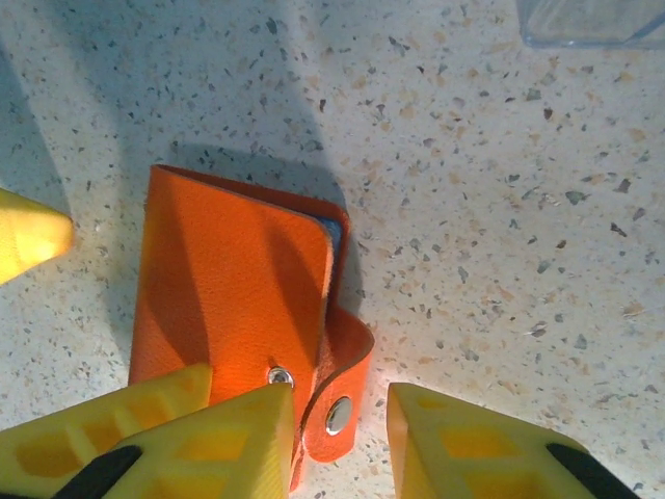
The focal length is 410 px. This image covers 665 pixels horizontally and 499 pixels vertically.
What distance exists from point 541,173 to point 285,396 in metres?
0.080

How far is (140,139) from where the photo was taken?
147mm

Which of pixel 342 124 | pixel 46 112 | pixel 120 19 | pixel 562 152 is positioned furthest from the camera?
pixel 46 112

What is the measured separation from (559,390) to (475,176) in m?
0.059

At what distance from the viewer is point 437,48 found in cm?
10.5

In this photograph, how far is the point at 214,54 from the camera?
0.429ft

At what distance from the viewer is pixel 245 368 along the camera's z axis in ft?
0.387

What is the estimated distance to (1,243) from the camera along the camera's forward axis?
150mm

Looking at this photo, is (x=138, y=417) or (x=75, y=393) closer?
(x=138, y=417)

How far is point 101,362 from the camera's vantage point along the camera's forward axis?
170 mm

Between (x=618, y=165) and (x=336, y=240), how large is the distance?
0.071 meters

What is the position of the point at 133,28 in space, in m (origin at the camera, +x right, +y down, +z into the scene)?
(-0.071, -0.080, 0.142)

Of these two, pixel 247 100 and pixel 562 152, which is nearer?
pixel 562 152

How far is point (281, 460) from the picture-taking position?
78 millimetres

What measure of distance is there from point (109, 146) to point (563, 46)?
15.1 cm

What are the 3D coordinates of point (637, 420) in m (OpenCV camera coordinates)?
(0.074, 0.041, 0.098)

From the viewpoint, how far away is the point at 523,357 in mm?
106
